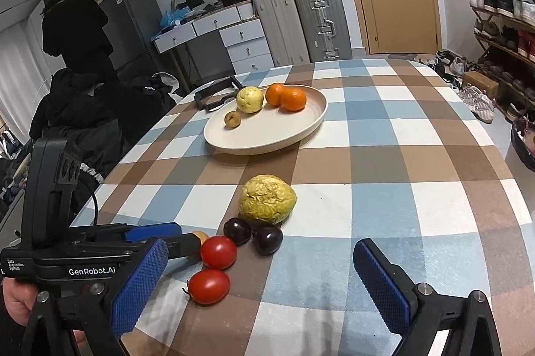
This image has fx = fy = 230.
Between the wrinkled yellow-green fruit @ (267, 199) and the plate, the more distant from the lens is the plate.
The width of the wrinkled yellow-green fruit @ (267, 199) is 51 millimetres.
